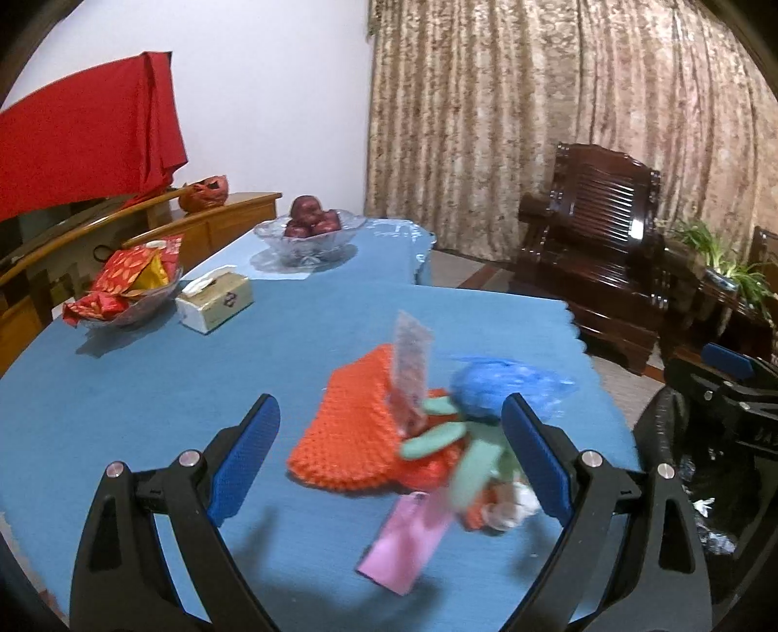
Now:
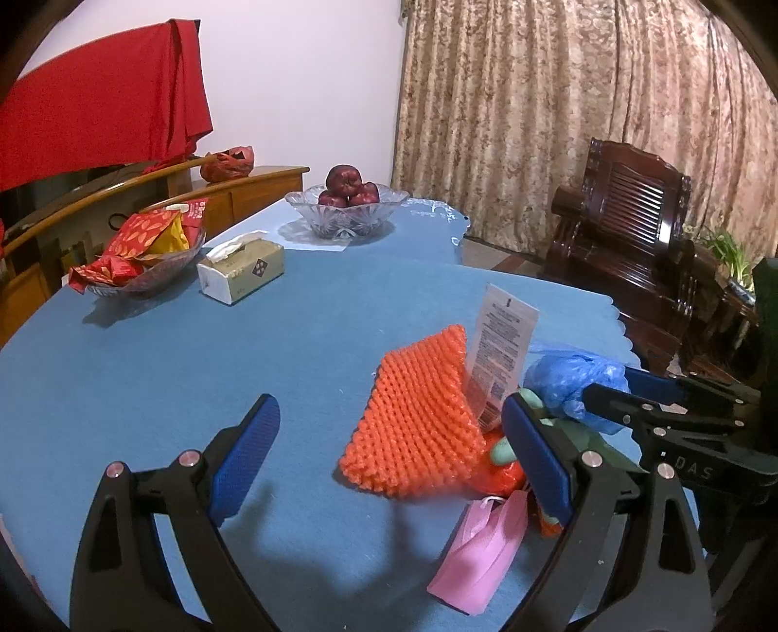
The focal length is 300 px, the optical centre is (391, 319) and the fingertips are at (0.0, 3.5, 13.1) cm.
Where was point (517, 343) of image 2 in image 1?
[423, 358]
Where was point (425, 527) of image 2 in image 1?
[359, 516]
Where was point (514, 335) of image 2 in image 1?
[420, 352]
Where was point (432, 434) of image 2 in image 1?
[363, 438]
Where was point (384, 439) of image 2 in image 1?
[324, 442]
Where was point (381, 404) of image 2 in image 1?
[326, 413]
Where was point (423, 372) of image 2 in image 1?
[359, 385]
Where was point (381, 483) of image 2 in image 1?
[321, 479]
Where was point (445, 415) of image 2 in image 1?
[372, 421]
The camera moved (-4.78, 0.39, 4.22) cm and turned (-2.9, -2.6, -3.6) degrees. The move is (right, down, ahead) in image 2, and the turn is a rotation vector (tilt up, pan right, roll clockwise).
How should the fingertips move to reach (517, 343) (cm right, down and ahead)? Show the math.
In image 1: (423, 358)
Lens distortion: too large to triangulate
Depth ≈ 17.0 cm
Right of the camera ≈ 7.6 cm
Down from the camera ≈ 1.4 cm
Offset = (right, down, depth) - fingertips = (7.6, 1.4, 17.0) - (0.0, 3.5, 13.1) = (7.6, -2.1, 3.9) cm
Between the fingers? no
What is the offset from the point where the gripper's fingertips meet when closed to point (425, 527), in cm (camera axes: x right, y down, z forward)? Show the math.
In image 1: (359, 516)
Lens distortion: too large to triangulate
Depth ≈ 17.0 cm
Right of the camera ≈ 2.3 cm
Down from the camera ≈ 14.4 cm
Offset = (right, down, depth) - fingertips = (2.3, 14.4, 17.0) - (0.0, 3.5, 13.1) = (2.3, 10.9, 3.9) cm
Between the fingers? no
